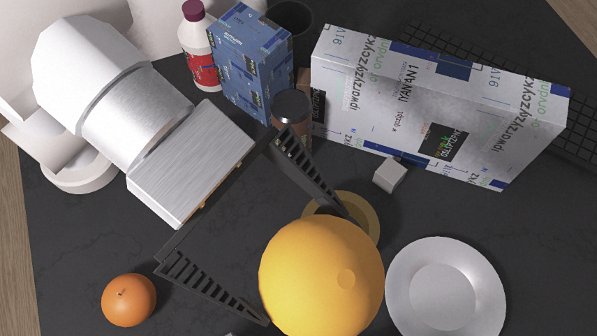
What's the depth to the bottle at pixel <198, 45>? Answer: 24.8 inches
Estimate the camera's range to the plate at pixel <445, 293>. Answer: 22.7 inches
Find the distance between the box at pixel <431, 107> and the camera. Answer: 20.9 inches
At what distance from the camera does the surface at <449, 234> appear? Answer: 24.2 inches
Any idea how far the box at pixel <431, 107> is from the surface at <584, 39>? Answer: 67.2 inches
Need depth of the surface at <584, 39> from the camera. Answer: 71.8 inches
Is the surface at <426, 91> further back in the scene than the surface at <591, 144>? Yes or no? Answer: no
